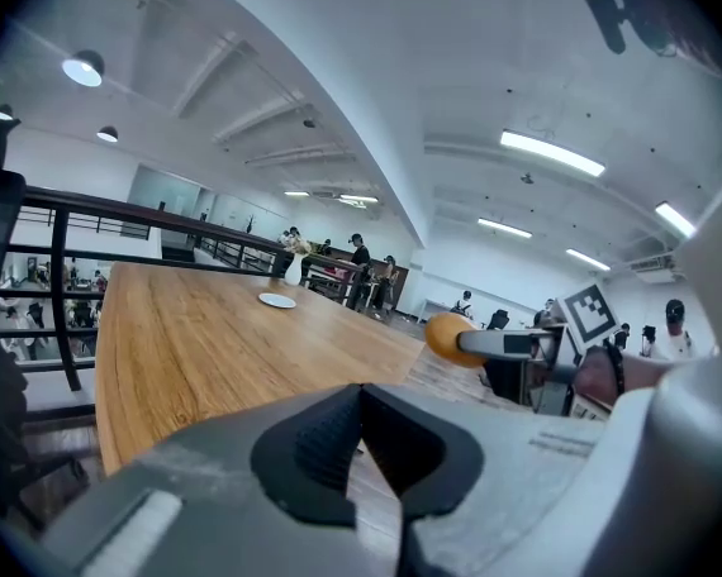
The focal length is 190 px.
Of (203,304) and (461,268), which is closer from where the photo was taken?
(203,304)

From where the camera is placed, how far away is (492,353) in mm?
180

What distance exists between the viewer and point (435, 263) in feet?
16.468

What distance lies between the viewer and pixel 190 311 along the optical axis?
40.3cm

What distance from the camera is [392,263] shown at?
516.2 centimetres

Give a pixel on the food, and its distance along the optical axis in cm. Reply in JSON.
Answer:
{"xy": [447, 337], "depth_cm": 22.2}

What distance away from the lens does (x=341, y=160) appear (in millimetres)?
4148

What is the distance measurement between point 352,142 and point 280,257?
1.301m

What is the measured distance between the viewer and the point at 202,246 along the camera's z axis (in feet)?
16.102

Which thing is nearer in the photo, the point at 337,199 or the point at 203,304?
the point at 203,304

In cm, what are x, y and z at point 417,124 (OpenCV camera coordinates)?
(86.6, -246.4, 230.8)

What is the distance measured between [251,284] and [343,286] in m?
1.684

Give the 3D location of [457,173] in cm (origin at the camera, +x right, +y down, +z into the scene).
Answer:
(192.9, -226.0, 324.7)

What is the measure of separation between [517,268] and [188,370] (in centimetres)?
591.1

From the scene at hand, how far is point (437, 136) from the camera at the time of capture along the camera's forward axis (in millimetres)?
2591

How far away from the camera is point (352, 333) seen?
70.5 cm

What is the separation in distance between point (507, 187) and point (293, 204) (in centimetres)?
590.6
